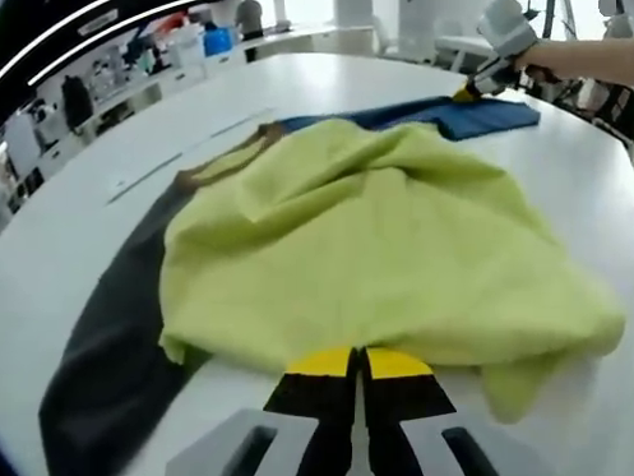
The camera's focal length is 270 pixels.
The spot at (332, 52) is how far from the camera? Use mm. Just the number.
2493
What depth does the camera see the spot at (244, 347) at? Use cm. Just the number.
12.8
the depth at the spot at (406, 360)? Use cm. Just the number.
9.4
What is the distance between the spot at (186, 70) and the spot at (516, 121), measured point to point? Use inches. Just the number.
89.3
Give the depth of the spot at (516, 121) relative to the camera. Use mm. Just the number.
286
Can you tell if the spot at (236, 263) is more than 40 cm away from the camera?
No.
